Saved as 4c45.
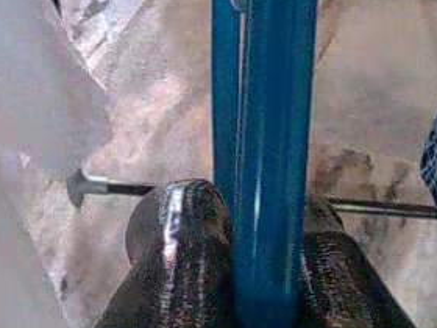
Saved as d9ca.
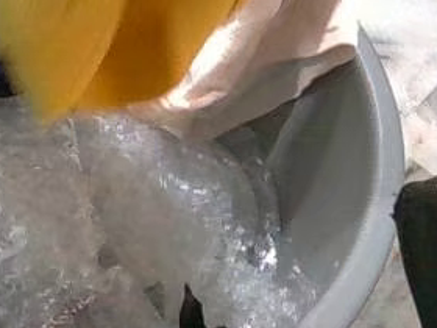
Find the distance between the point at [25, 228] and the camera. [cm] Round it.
It's roughly 21 centimetres from the lens.
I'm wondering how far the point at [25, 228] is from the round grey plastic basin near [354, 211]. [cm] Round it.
roughly 15 centimetres
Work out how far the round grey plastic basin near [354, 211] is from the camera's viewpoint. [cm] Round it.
29 centimetres from the camera.
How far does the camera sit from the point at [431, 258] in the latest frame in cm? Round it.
Close to 9 centimetres.
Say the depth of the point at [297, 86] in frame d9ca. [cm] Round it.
35 centimetres, roughly.
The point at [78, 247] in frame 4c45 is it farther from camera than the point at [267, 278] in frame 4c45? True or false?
true
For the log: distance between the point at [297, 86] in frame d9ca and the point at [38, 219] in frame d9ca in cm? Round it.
~18 centimetres
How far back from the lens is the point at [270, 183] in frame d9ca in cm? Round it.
Somewhere near 36 centimetres.
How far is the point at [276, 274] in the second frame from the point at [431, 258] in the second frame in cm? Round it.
Best guess: 22 centimetres.
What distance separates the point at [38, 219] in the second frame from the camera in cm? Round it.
21 centimetres, roughly.
